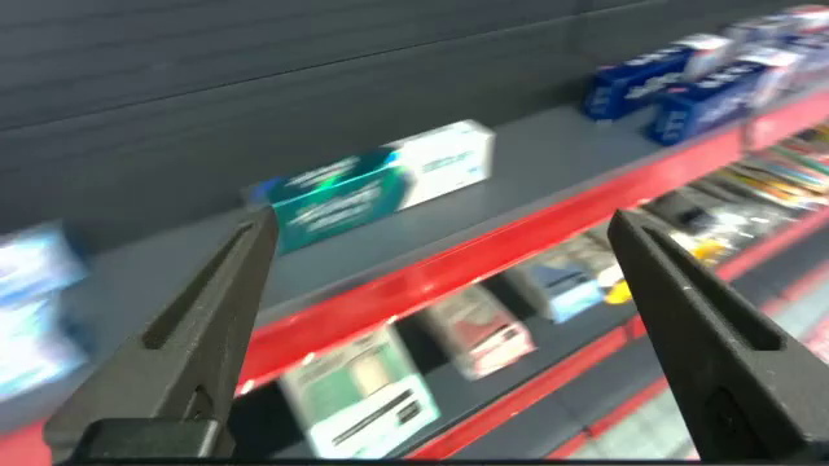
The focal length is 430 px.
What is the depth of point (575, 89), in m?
0.58
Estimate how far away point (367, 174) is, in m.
0.36
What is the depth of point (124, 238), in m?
0.39
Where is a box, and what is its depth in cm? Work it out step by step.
Position in the image: (343, 194)
Edge pixels: (366, 153), (387, 215)
Size in pixels = sqrt((387 - 366)**2 + (215 - 153)**2) = 65 px
Physical size ~ 5.7 cm
Depth = focal length * physical size / size in pixels = 430 * 5.7 / 65 = 37.7 cm
